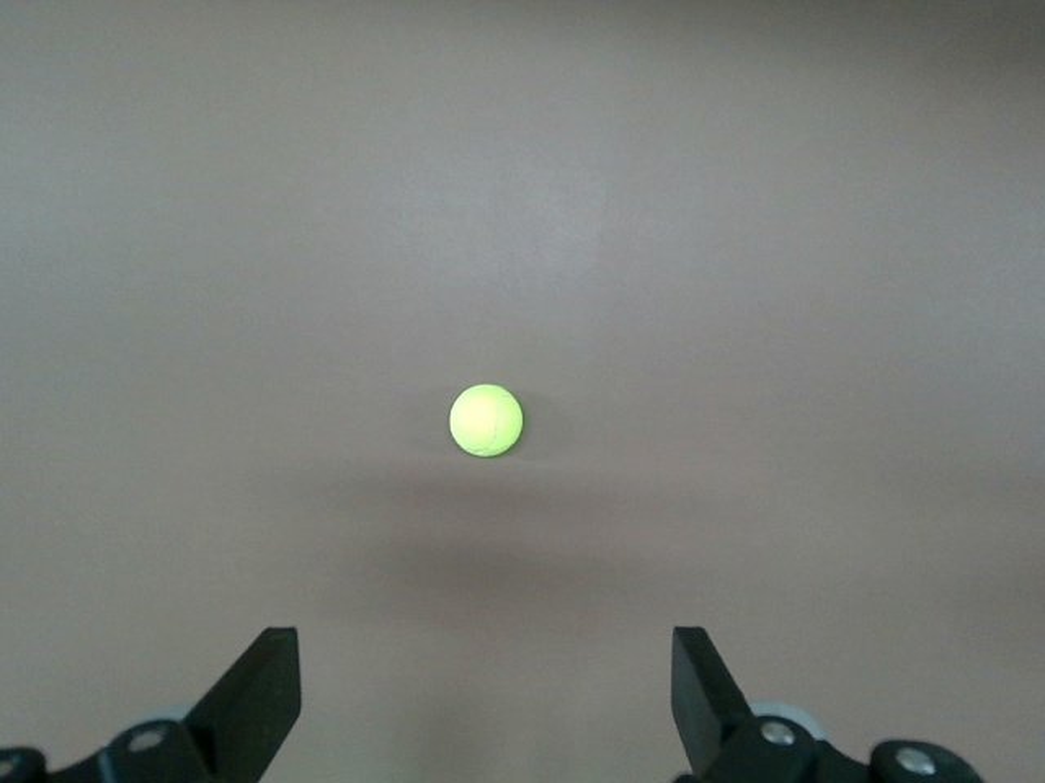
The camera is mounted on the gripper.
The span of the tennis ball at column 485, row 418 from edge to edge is 7 cm.
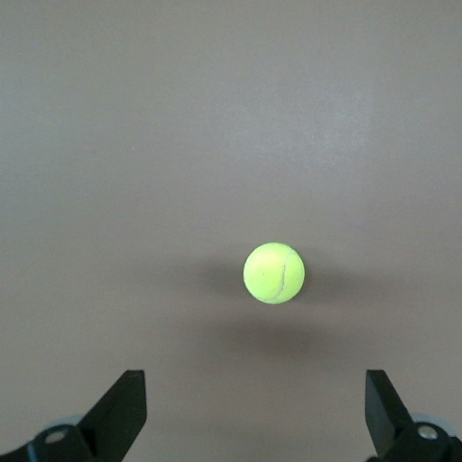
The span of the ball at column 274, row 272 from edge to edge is 7 cm.
